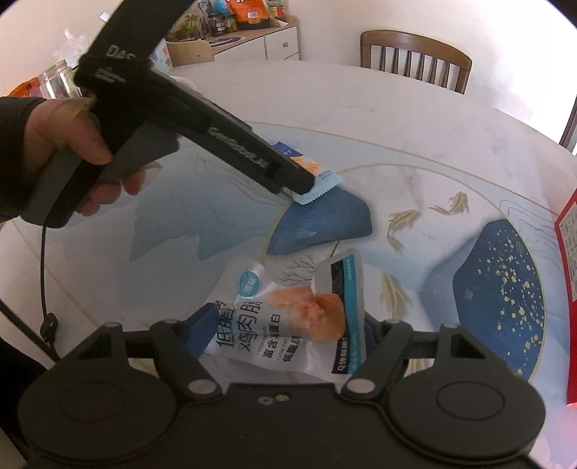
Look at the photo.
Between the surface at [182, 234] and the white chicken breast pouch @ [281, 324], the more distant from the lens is the surface at [182, 234].
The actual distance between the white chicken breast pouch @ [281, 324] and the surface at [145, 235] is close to 16.5 centimetres.
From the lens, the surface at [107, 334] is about 7.2 centimetres away.
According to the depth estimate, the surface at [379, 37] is 76.4 centimetres from the camera.
